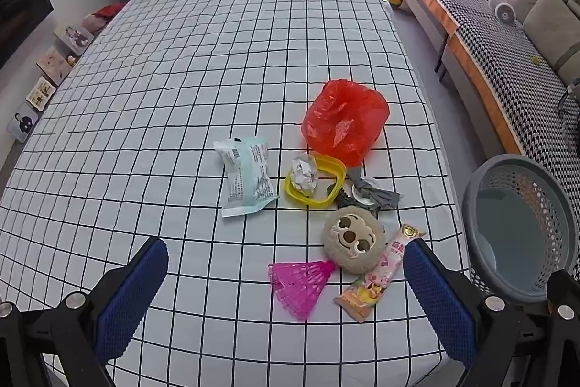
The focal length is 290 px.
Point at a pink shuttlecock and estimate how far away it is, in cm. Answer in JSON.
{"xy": [300, 282], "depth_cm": 28.0}
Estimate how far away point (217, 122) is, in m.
0.459
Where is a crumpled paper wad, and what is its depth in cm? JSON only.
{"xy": [304, 168], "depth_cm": 35.9}
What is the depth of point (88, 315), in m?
0.061
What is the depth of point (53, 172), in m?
0.423
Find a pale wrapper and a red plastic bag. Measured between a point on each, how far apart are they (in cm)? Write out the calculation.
Pale wrapper: at (246, 175), depth ≈ 35.7 cm
Red plastic bag: at (346, 120), depth ≈ 36.7 cm
Gap in the image plane ≈ 14.4 cm
Depth gap = 36.7 - 35.7 = 1.0 cm
Distance = √(gap in the image plane² + depth gap²) = √(14.4² + 1.0²) = 14.4 cm
